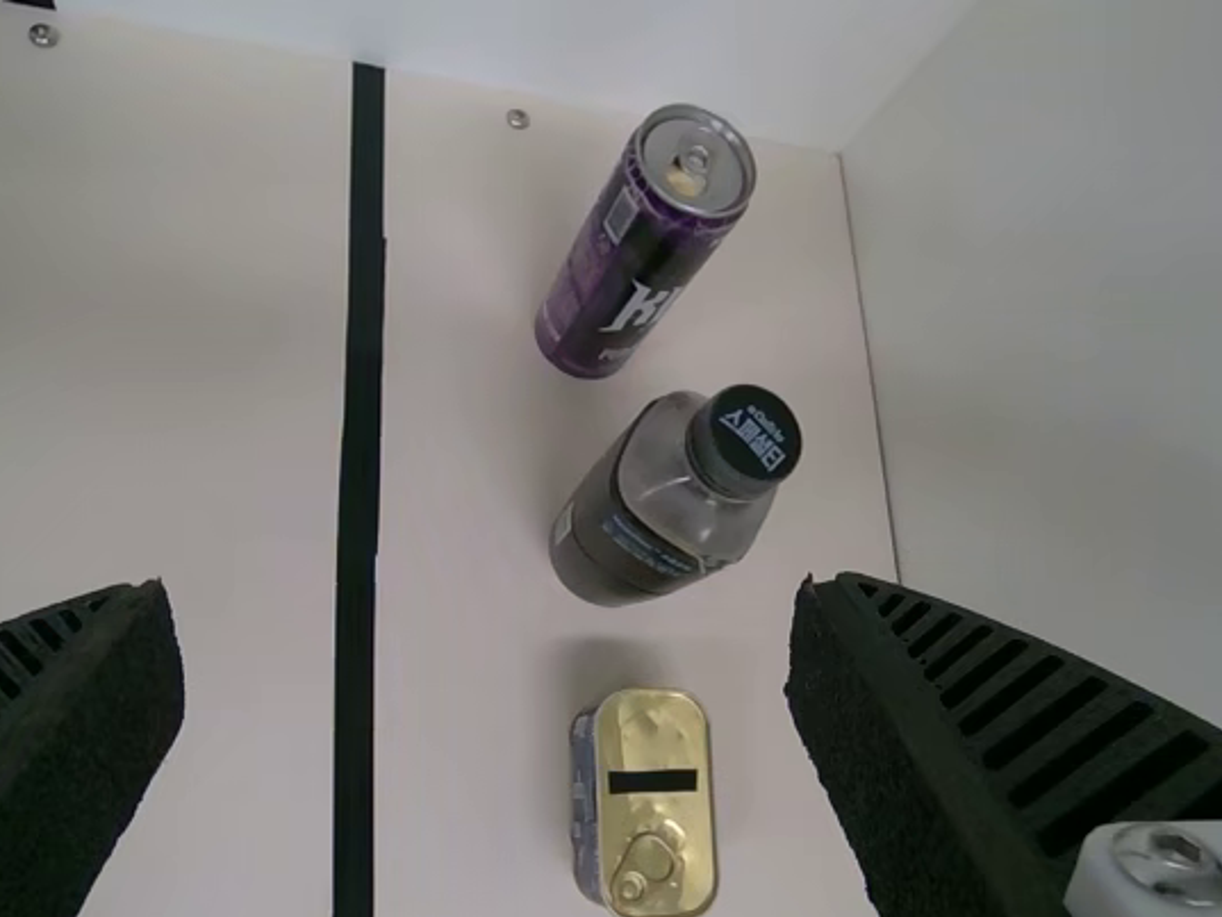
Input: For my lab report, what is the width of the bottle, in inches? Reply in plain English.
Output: The bottle: about 2.7 in.
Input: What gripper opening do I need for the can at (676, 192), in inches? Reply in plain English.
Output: I'd say 2.1 in.
